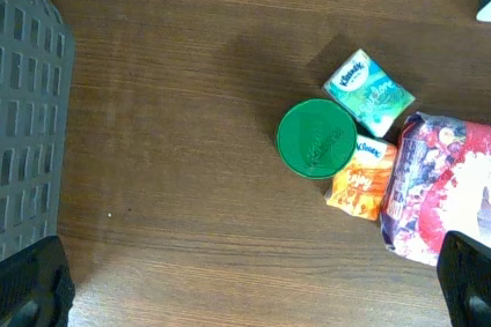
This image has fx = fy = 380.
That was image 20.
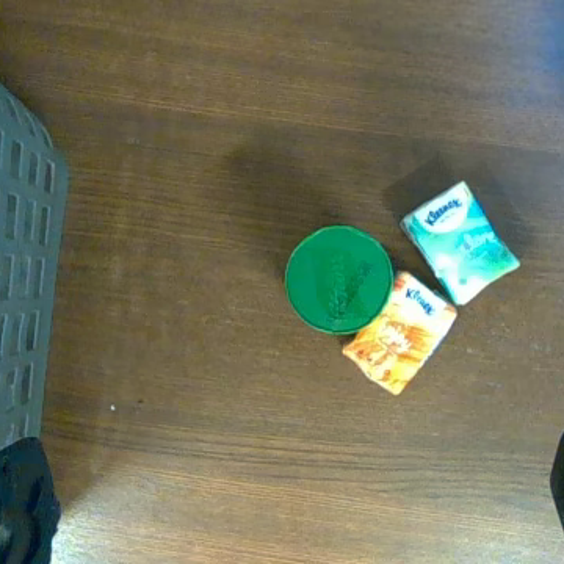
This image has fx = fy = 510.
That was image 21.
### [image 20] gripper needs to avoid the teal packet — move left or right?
left

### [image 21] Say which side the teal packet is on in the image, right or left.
right

